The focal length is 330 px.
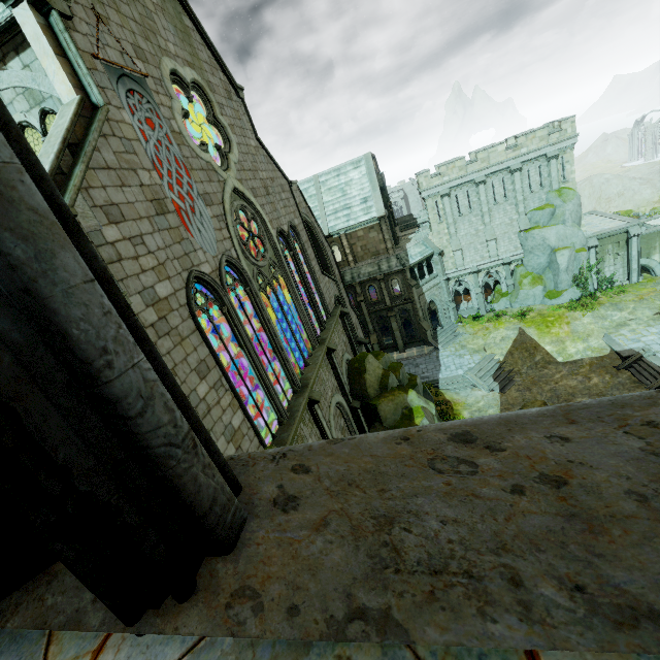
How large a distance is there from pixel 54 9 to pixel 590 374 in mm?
34365

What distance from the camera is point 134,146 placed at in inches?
372

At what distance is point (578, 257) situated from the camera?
3166cm

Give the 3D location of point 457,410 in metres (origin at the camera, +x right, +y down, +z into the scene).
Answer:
(10.34, 6.57, 26.80)

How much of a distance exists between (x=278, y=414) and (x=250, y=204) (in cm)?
989

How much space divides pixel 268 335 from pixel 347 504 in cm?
1368

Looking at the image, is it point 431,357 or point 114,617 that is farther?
point 431,357

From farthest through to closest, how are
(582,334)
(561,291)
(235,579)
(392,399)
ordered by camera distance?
(561,291), (582,334), (392,399), (235,579)

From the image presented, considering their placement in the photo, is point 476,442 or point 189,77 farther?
point 189,77

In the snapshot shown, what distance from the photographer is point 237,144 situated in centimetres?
1602

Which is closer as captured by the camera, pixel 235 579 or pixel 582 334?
pixel 235 579

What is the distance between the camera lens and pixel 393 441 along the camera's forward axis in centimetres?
128

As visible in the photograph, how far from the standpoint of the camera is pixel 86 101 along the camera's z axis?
8.54m

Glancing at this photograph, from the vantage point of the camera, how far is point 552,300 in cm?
3312

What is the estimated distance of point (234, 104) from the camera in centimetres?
1684

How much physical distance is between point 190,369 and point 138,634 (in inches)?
356

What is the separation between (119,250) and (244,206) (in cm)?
822

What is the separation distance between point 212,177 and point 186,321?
6.72 metres

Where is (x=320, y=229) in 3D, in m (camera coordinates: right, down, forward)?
(-0.78, -8.06, 26.44)

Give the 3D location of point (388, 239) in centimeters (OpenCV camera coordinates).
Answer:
(594, -920, 3366)

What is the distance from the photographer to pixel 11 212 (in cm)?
71

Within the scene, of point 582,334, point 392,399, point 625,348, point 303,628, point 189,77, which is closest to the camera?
point 303,628

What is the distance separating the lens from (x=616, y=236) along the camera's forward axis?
32.1 meters
